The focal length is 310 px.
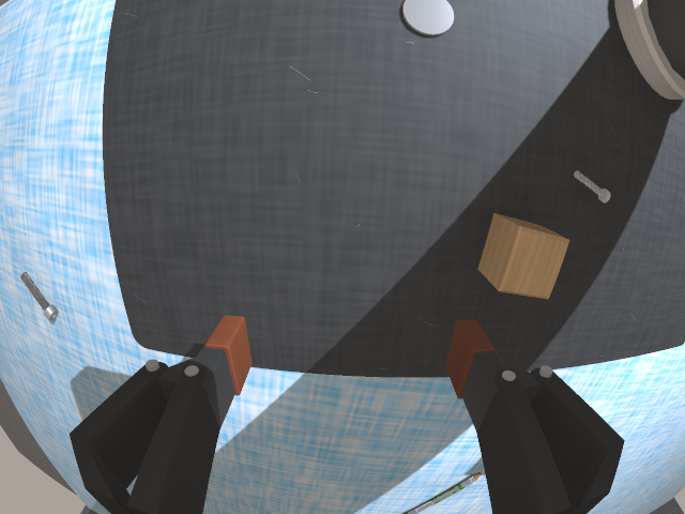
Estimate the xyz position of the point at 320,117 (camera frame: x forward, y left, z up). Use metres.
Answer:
(0.129, 0.010, 0.062)

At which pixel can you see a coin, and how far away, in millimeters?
(428, 16), 109 millimeters

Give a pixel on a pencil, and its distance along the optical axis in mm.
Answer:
(445, 494), 217 mm

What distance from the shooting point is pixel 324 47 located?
0.388ft

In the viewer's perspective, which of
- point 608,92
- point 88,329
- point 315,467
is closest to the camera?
point 608,92

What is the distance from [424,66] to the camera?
11.9 centimetres

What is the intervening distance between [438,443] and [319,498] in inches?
5.18

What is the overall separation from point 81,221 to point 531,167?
263 millimetres

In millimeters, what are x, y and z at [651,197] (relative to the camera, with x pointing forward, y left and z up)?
(129, -200, 39)

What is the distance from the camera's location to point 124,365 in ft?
0.613

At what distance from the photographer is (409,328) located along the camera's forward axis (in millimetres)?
162

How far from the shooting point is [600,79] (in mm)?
110

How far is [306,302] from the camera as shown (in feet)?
0.523

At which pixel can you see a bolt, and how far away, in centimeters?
(593,186), 12.6 centimeters

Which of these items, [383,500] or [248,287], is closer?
[248,287]

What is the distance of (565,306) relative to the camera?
0.155 m

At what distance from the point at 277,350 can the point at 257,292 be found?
38 millimetres

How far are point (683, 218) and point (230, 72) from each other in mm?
312

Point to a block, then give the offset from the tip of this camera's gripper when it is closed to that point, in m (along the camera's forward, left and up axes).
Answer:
(522,257), offset (-0.004, -0.073, 0.035)

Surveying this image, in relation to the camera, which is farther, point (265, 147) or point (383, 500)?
point (383, 500)

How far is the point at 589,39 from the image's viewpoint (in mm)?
103
